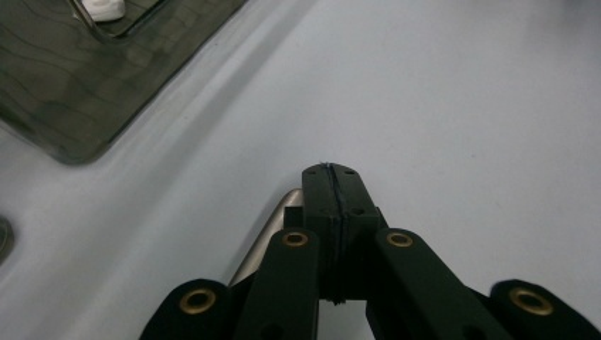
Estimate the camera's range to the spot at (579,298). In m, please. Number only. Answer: 0.10
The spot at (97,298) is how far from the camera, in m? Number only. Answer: 0.10
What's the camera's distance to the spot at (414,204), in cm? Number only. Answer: 12
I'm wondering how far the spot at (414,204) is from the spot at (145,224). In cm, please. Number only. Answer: 10
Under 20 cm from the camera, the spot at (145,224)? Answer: yes
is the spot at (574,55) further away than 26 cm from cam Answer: no
